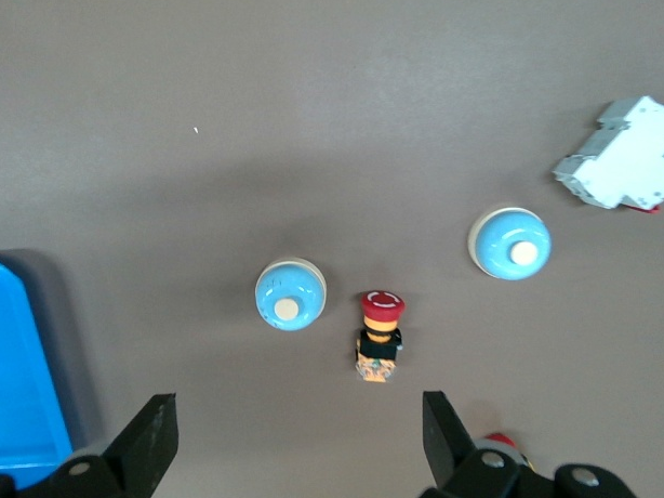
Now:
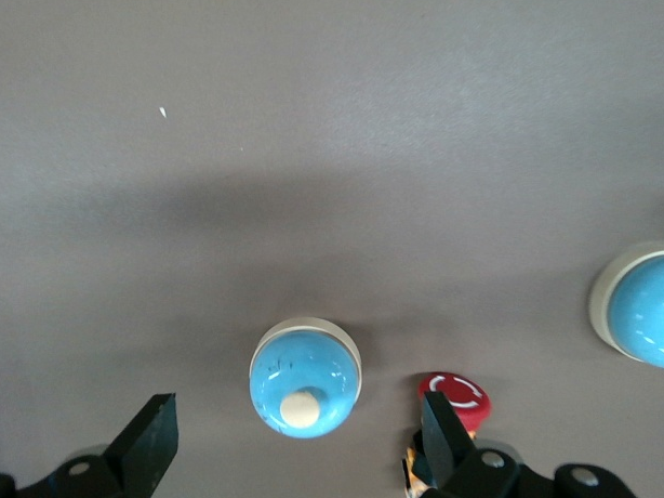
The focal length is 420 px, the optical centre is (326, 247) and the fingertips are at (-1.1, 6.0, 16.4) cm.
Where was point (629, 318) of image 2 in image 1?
[487, 251]
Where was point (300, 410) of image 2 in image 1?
[286, 309]
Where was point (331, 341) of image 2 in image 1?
[305, 270]
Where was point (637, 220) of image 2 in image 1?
[492, 190]
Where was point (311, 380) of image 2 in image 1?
[293, 292]
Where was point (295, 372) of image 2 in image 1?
[283, 287]
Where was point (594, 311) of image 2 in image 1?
[470, 247]
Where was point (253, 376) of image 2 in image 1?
[258, 291]
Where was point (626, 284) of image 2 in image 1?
[484, 229]
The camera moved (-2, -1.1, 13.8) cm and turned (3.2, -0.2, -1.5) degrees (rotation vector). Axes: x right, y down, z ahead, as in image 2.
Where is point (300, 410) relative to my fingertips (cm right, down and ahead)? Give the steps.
Match in image 1: (286, 309)
Lens distortion: small
Corrected for the turn = (286, 309) rotated by (-3.2, 0.2, 1.5) degrees = (285, 332)
Shift in y = 332 - 410 = -78 px
Pixels from centre = 332 - 247 = 85 px
Depth = (focal length * move down - pixels from centre * move ahead) / shift = (420 * (-1.1) - 85 * 13.8) / (-78) = (-462 - 1173) / (-78) = -1635 / (-78) = 21.0 cm
Right of the camera = (x - centre x) * depth / focal length = (300 - 326) * 21.0 / 420 = -1.3 cm
Down from the camera = (y - centre y) * depth / focal length = (410 - 247) * 21.0 / 420 = 8.2 cm
From the fingertips = (right, down, depth) - fingertips = (-1.3, 8.2, 21.0) - (-1.1, 6.0, 16.4) = (-0.2, 2.2, 4.6) cm
Between the fingers? no
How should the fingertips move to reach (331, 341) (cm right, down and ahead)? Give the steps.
Match in image 1: (305, 270)
Lens distortion: small
Corrected for the turn = (305, 270) rotated by (-3.2, 0.2, 1.5) degrees = (305, 293)
Shift in y = 293 - 341 = -48 px
Pixels from centre = 293 - 247 = 46 px
Depth = (focal length * move down - pixels from centre * move ahead) / shift = (420 * (-1.1) - 46 * 13.8) / (-48) = (-462 - 634.8) / (-48) = -1096.8 / (-48) = 22.8 cm
Right of the camera = (x - centre x) * depth / focal length = (331 - 326) * 22.8 / 420 = 0.3 cm
Down from the camera = (y - centre y) * depth / focal length = (341 - 247) * 22.8 / 420 = 5.1 cm
From the fingertips = (right, down, depth) - fingertips = (0.3, 5.1, 22.8) - (-1.1, 6.0, 16.4) = (1.4, -0.9, 6.4) cm
Between the fingers? no
